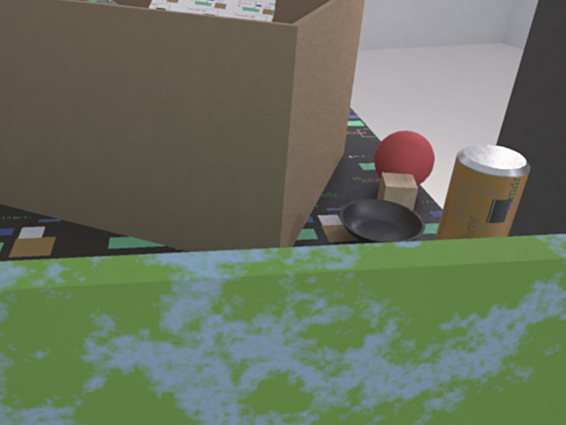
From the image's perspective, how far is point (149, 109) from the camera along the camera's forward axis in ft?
1.49

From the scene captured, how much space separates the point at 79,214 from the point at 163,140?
142mm

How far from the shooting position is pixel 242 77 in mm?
415

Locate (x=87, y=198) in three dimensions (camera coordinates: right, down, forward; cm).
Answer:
(-19.5, -1.5, 52.2)

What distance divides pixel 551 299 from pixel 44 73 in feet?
1.42

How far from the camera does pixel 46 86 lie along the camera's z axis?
474 millimetres

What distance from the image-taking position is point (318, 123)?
0.53 metres

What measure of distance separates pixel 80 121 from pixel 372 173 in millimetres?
371

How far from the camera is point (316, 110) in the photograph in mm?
507

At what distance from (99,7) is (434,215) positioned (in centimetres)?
40.5

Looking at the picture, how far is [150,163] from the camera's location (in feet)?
1.57

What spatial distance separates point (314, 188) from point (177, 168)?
0.17m

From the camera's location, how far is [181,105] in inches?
17.40

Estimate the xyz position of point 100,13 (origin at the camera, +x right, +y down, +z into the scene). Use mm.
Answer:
(-147, -162, 425)

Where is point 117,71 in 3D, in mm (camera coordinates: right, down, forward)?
(-140, -120, 445)

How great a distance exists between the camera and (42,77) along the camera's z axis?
1.545ft

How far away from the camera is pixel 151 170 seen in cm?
48.3
